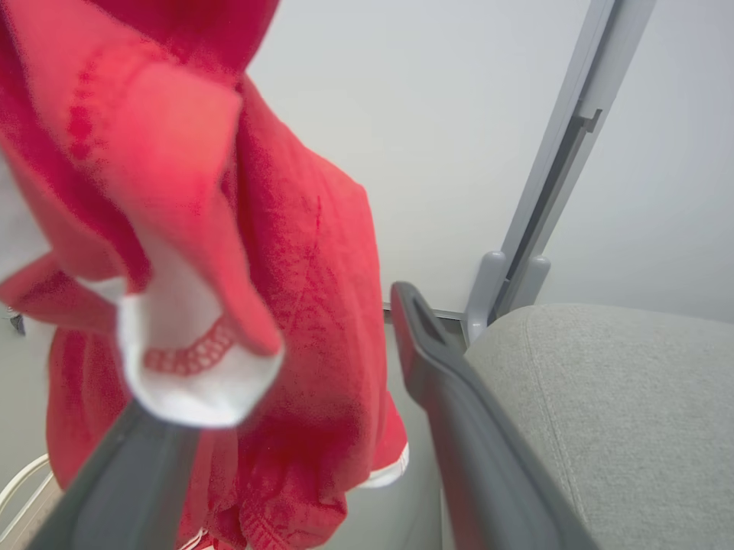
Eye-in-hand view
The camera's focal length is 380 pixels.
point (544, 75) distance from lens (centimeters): 56
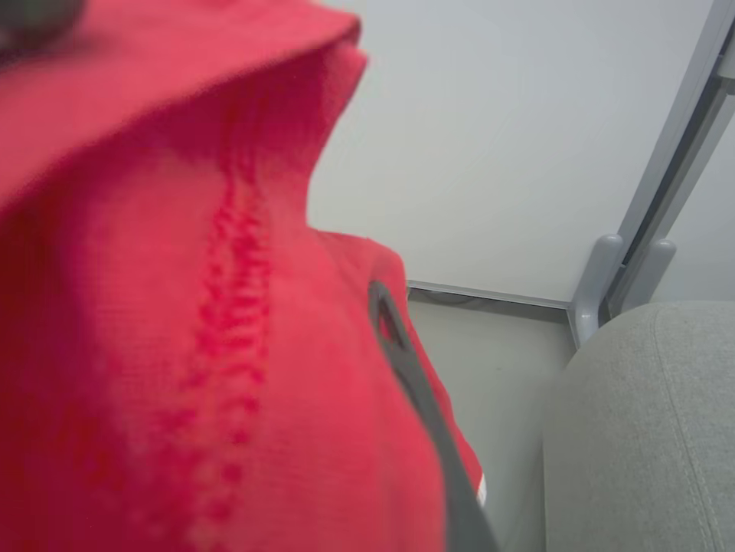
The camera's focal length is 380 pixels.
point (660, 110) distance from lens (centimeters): 49
